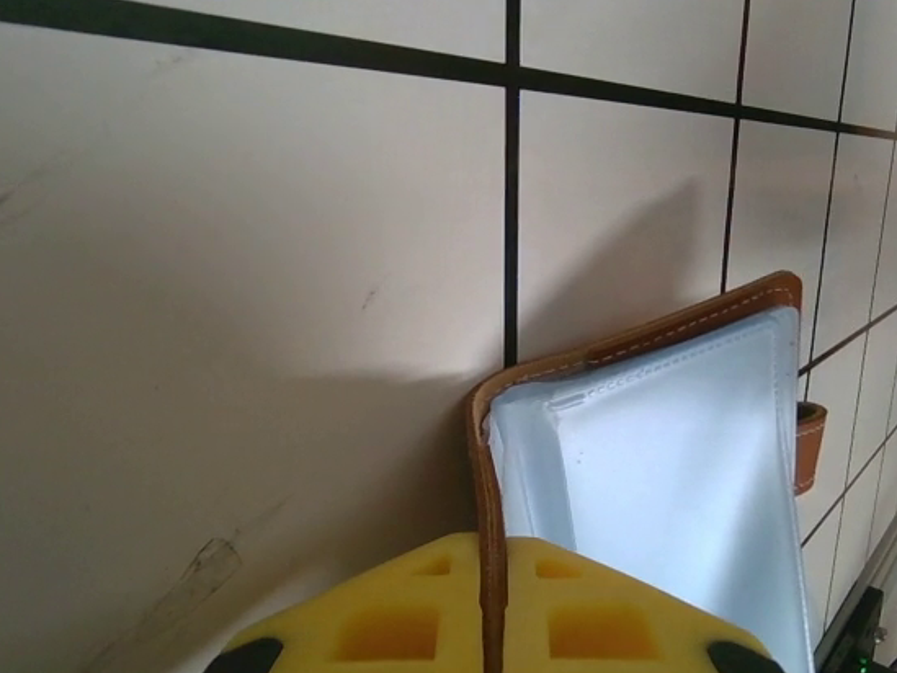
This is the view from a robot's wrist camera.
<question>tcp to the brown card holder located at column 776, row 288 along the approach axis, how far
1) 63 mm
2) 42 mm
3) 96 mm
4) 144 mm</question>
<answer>1</answer>
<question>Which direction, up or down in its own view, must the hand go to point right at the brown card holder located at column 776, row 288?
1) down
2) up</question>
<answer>2</answer>
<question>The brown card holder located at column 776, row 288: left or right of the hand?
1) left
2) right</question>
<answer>2</answer>
